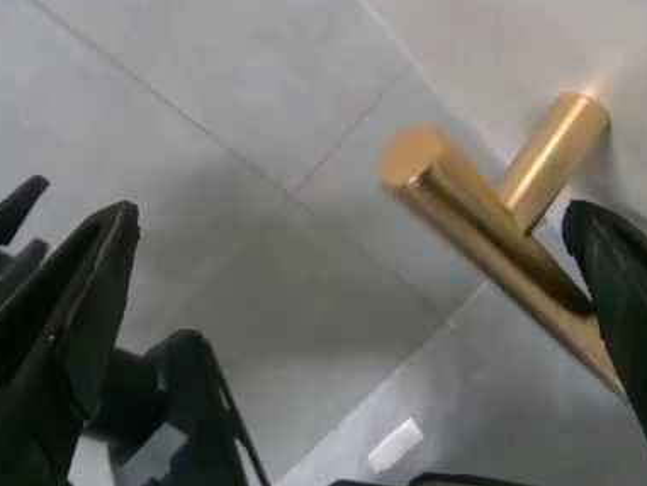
Is pixel (262, 403) more in the foreground than pixel (60, 140)?
[a] No [b] Yes

a

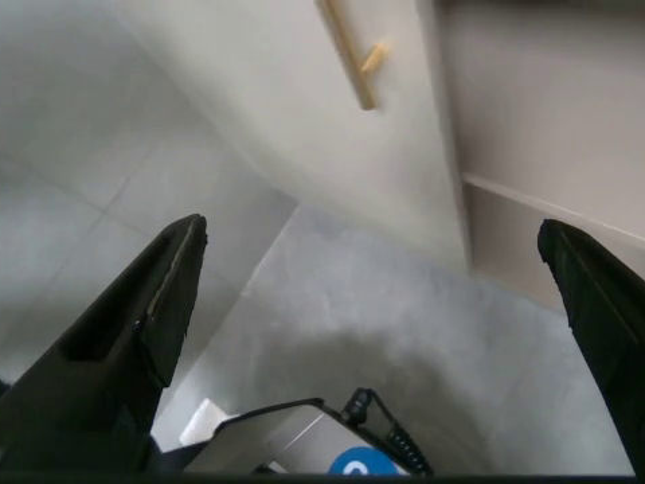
Is pixel (174, 205) more in the foreground than pixel (152, 105)?
[a] Yes [b] No

b

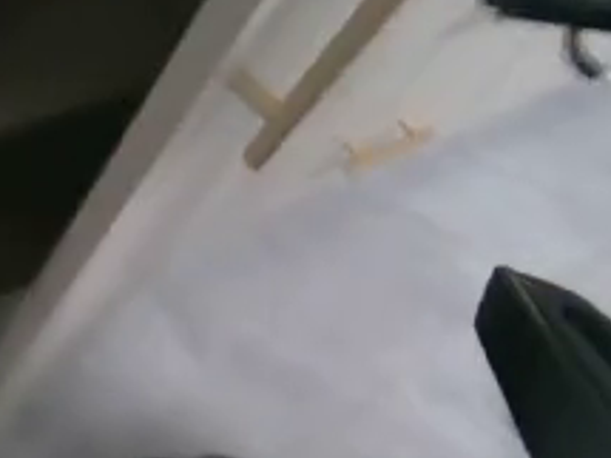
Is pixel (61, 425) more in the foreground than pixel (339, 396)?
[a] No [b] Yes

b

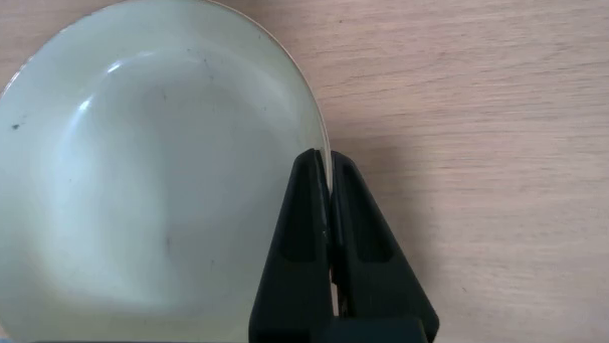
Is pixel (294, 25) more in the foreground than pixel (535, 289)?
[a] Yes [b] No

b

